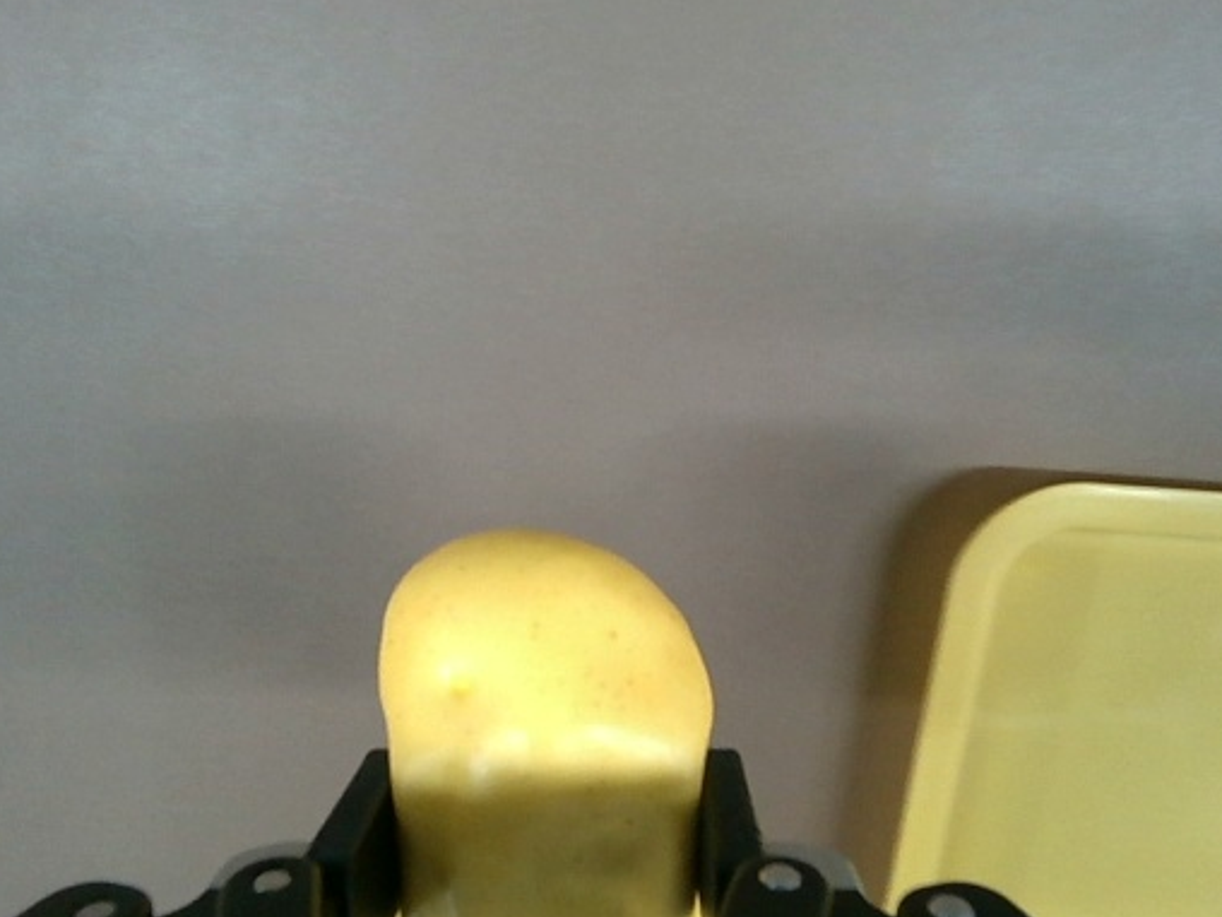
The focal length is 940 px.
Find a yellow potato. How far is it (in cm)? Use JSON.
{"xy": [547, 694], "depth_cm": 13.3}
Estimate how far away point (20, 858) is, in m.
0.349
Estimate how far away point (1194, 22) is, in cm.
25.7
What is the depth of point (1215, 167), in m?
0.268
